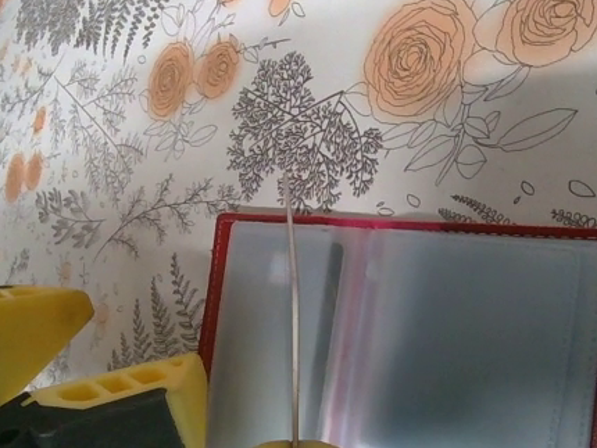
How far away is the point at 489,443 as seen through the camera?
0.136 m

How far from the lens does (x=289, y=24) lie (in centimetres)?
22.2

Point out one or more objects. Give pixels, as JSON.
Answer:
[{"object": "clear sleeve", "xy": [465, 346]}, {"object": "credit card", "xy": [293, 332]}]

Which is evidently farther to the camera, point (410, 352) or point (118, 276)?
point (118, 276)

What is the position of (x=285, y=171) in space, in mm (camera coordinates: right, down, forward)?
(-5, -20, 210)

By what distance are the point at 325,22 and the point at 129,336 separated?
0.174 metres

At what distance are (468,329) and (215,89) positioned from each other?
0.530ft

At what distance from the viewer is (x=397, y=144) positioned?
0.576ft

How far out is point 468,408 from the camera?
14.1 cm

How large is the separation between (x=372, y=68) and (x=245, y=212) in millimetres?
76

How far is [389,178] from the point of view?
17.6 cm

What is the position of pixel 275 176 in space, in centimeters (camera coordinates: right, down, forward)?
(-0.9, -1.8, 21.3)

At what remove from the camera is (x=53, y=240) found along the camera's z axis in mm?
353

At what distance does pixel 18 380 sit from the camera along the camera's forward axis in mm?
241

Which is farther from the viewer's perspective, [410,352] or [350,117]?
[350,117]

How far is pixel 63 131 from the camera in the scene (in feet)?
1.210

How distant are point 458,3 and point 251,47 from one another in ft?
0.316

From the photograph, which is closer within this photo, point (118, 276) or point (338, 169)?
point (338, 169)
